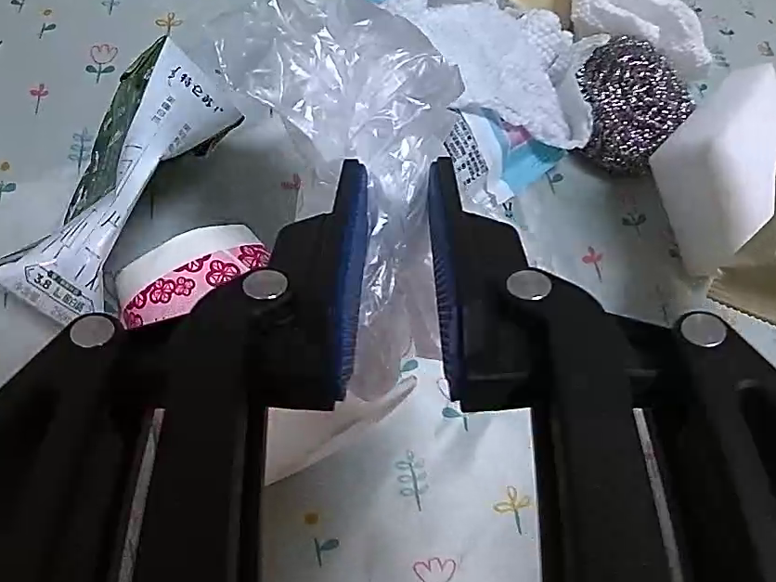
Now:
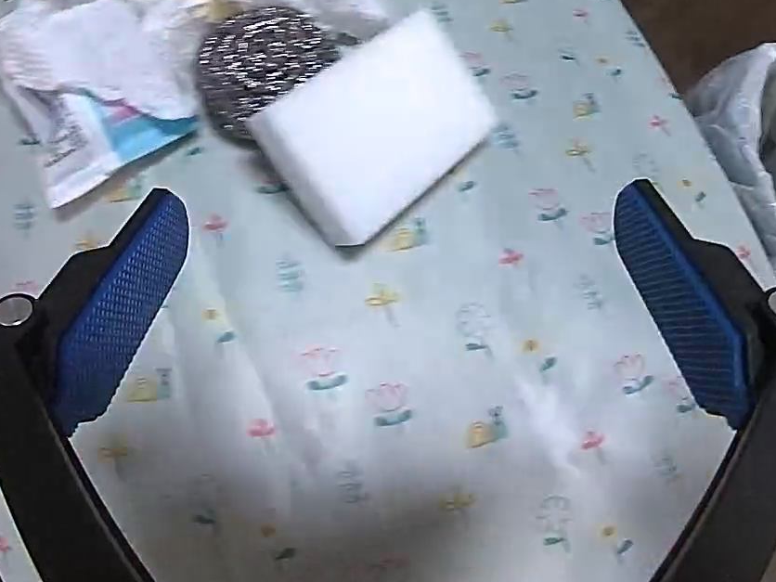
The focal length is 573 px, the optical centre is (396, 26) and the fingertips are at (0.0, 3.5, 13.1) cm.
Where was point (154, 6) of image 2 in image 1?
[525, 19]
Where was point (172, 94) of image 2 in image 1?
[558, 120]
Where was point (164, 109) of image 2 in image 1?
[554, 137]
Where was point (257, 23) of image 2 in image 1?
[628, 54]
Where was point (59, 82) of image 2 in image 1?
[467, 100]
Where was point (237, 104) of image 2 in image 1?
[627, 138]
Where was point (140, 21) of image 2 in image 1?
[525, 36]
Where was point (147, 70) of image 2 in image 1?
[541, 92]
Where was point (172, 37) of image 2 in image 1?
[554, 58]
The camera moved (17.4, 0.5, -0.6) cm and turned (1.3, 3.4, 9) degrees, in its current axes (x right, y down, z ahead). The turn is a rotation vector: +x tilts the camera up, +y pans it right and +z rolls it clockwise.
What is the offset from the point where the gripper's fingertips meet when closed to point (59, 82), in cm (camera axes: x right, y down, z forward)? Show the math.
Same point in image 1: (467, 100)
Lens distortion: too large to triangulate
Depth by eye ≈ 23.1 cm
Right of the camera ≈ -15.6 cm
Down from the camera ≈ 2.6 cm
Offset = (right, down, depth) − fingertips = (-15.6, 2.6, 23.1) − (0.0, 3.5, 13.1) = (-15.6, -0.9, 10.0) cm
Would closing now pinch that exact spot? no
